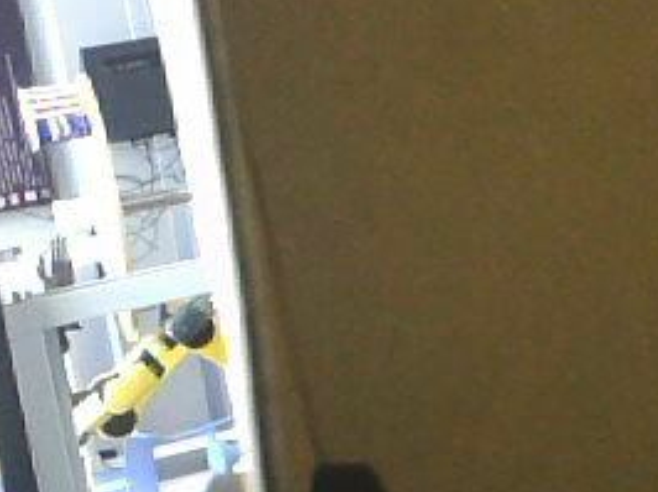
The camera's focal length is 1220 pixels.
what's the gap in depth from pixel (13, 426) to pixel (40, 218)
2.64m
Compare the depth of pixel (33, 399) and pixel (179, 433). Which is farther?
pixel (179, 433)
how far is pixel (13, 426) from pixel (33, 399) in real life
0.06m
